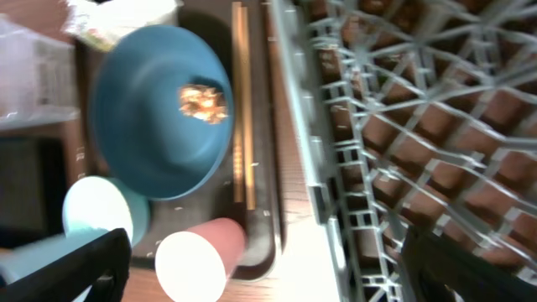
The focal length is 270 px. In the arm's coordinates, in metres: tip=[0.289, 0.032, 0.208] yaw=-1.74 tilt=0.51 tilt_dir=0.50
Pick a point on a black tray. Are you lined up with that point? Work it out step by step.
Black tray: at (204, 16)
Where the gripper would land: (317, 190)
Gap right in the picture ≈ -0.158 m
Gap up in the picture ≈ 0.193 m
Picture right, in the arm's axes = (cos(yaw), sin(yaw)) = (cos(-1.74), sin(-1.74)) = (-0.168, -0.986)
Picture up, in the arm's axes = (-sin(yaw), cos(yaw)) = (0.986, -0.168)
Move = gap right · picture right + gap up · picture up = -0.158 · (-0.168, -0.986) + 0.193 · (0.986, -0.168) = (0.217, 0.123) m
Goal = tip + move = (0.289, 0.032) + (0.217, 0.123) = (0.506, 0.155) m
Length of the move = √(0.217² + 0.123²) = 0.249 m
Lined up (within 0.02 m)? 0.249 ≥ 0.02, so no
